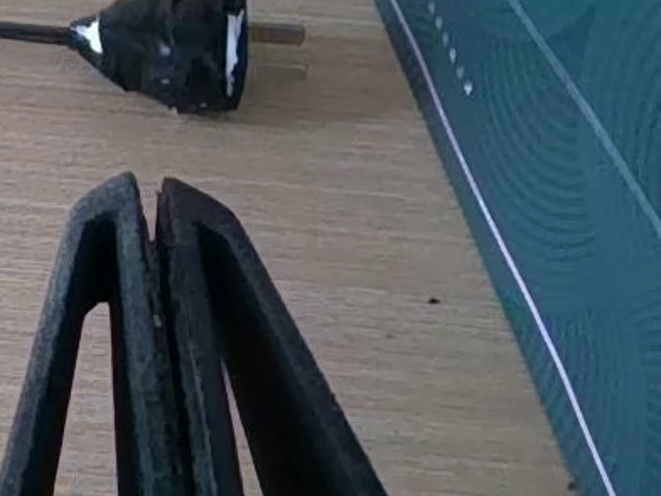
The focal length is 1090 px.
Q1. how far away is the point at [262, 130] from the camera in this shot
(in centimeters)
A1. 27.3 centimeters

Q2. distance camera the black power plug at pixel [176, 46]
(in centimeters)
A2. 25.6 centimeters

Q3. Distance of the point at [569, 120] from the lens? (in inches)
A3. 8.8 inches

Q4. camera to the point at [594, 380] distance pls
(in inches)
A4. 8.9 inches

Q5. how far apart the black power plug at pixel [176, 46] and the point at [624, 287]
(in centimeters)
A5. 11.2 centimeters

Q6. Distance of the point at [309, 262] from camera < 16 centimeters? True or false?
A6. False

